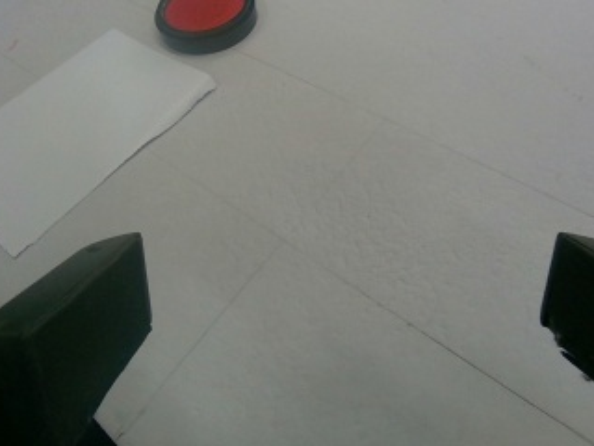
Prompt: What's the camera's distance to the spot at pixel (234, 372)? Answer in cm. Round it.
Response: 17cm

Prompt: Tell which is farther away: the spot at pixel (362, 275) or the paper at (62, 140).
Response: the paper at (62, 140)

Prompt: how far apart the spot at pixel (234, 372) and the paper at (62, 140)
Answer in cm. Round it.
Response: 18cm

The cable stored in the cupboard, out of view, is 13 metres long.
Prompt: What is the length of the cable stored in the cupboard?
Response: 13 metres

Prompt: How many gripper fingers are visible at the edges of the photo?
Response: Two

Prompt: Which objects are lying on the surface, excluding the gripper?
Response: White paper, round red and black object

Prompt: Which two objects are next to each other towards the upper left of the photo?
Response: The white paper is next to the round red and black object.

